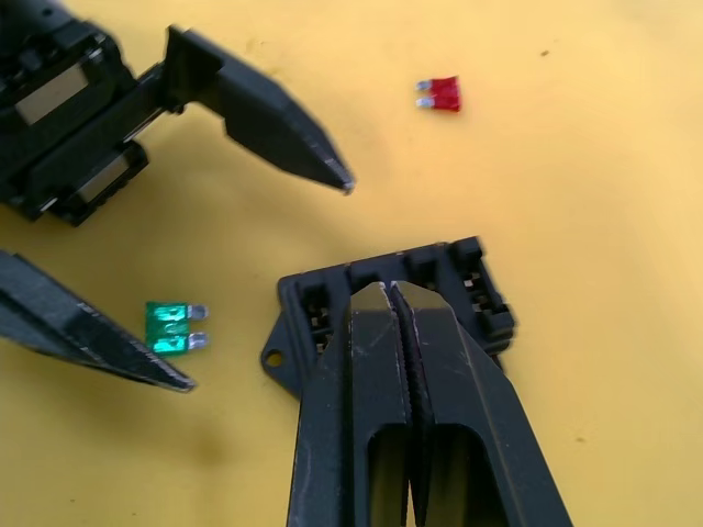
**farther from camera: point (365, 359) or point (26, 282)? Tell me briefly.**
Point (26, 282) is the more distant one.

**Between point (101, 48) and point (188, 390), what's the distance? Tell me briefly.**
I'd say 9.9 centimeters.

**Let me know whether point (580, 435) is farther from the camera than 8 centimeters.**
Yes

